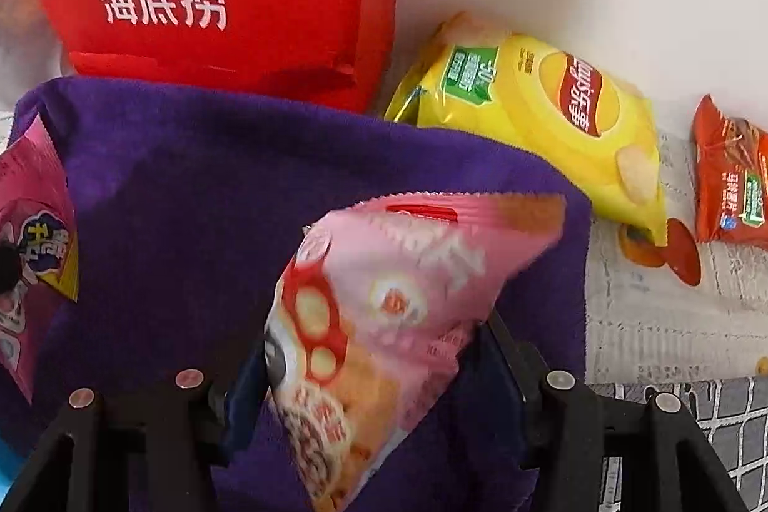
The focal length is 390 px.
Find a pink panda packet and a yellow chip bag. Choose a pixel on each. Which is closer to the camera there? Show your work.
Pink panda packet: at (384, 292), depth ~ 8.1 cm
Yellow chip bag: at (495, 83), depth ~ 19.8 cm
Depths: 8.1 < 19.8
Closer to the camera: pink panda packet
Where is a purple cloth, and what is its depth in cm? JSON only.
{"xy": [196, 190], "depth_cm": 19.4}
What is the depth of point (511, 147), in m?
0.185
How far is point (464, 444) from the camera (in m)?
0.128
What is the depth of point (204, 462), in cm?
5.4
